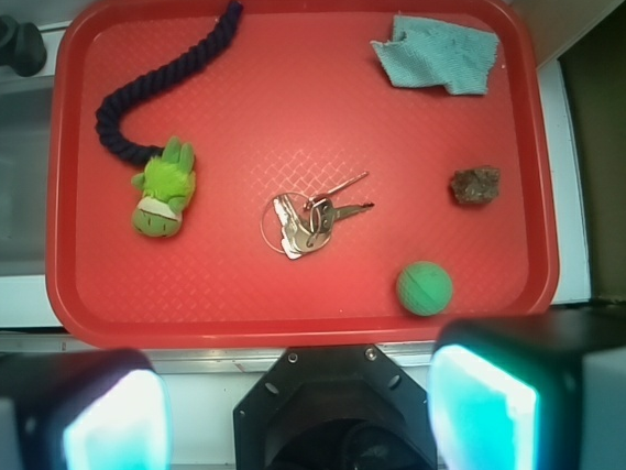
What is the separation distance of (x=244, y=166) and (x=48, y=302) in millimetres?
191

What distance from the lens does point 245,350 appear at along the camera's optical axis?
28.5 centimetres

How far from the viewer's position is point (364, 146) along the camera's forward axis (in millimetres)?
307

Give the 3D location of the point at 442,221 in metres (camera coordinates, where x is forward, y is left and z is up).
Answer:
(0.303, -0.108, 0.011)

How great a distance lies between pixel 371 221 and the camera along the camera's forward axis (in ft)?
0.99

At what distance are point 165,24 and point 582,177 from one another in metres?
0.40

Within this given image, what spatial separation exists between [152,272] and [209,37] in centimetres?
20.2

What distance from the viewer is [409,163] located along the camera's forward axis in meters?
0.31

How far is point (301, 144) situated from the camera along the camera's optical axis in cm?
30.5

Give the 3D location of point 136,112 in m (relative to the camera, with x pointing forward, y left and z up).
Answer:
(0.303, 0.151, 0.105)

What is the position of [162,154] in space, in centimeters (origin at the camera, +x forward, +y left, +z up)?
(27.3, 11.5, 6.2)

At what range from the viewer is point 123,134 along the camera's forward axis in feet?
0.99

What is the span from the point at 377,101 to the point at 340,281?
0.16m

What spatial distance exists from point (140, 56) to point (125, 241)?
0.16 meters

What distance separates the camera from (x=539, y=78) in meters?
0.33

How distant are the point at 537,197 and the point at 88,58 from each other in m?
0.41

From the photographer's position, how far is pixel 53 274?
0.897 ft

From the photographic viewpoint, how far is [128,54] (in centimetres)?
31.0
